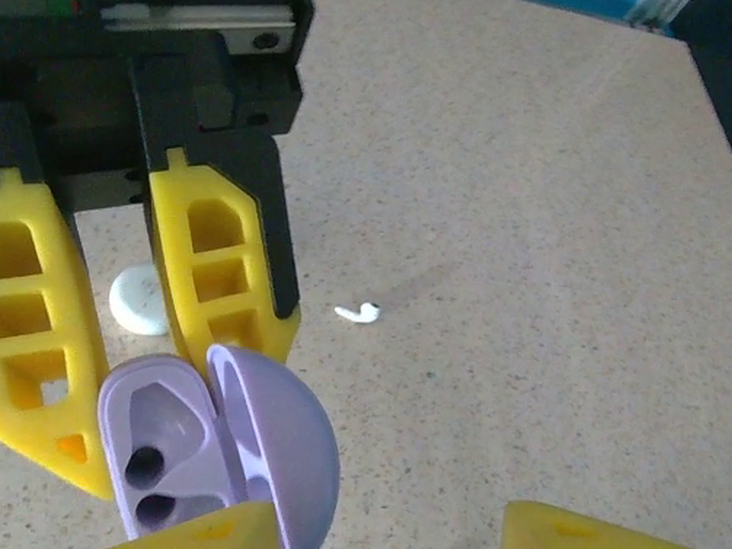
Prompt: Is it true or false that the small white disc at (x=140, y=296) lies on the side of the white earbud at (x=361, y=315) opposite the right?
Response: true

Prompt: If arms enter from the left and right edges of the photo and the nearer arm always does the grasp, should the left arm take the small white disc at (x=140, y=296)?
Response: yes

